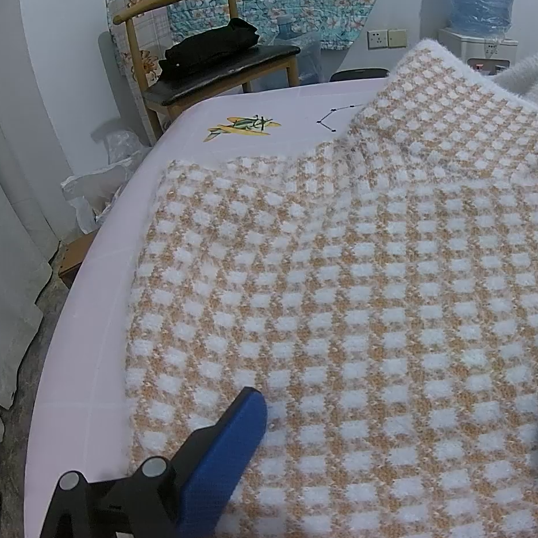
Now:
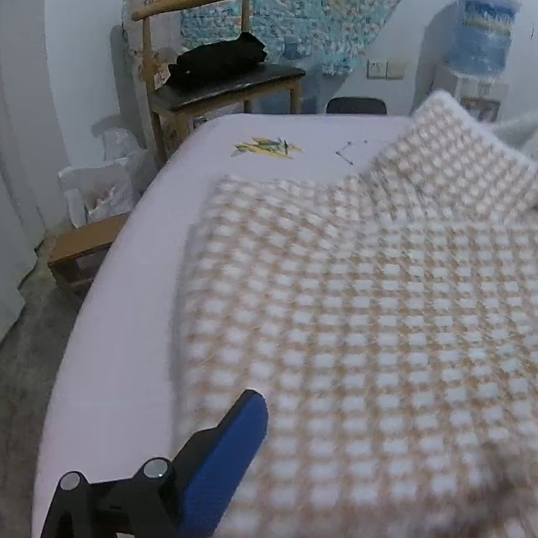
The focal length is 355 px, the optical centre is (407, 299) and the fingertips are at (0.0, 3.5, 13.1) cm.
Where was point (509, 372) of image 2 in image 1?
[516, 384]
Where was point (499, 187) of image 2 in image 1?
[502, 138]
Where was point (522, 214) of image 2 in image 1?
[533, 168]
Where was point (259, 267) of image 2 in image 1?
[207, 265]
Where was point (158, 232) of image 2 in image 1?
[124, 234]
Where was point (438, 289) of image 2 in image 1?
[425, 270]
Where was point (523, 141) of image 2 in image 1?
[529, 86]
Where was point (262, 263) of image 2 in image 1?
[210, 260]
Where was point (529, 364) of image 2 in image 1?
out of view
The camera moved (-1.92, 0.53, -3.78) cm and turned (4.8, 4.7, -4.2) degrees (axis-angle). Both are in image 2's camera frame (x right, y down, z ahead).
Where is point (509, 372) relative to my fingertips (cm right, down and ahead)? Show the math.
In image 1: (516, 384)
Lens distortion: small
With the camera's turn undone = (516, 384) rotated by (-4.8, -4.7, 4.2) degrees = (480, 421)
Parallax in y = 421 - 372 = 49 px
Pixels from centre = 421 - 299 = 122 px
Depth = (focal length × move down - pixels from centre × move ahead) / parallax = (355 × 0.53 - 122 × (-3.78)) / 49 = (188.15 - (-461.16)) / 49 = 649.31 / 49 = 13.3 cm
Right of the camera ≈ 4.0 cm
Down from the camera ≈ 2.8 cm
From the fingertips = (right, down, depth) - fingertips = (4.0, 2.8, 13.3) - (0.0, 3.5, 13.1) = (4.0, -0.7, 0.2) cm
Would the fingertips close on that exact spot? maybe
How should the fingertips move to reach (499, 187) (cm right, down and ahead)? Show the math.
In image 1: (502, 138)
Lens distortion: too large to triangulate
Depth ≈ 24.1 cm
Right of the camera ≈ 6.7 cm
Down from the camera ≈ -8.2 cm
From the fingertips = (right, down, depth) - fingertips = (6.7, -8.2, 24.1) - (0.0, 3.5, 13.1) = (6.7, -11.7, 11.0) cm
Would the fingertips close on that exact spot? no
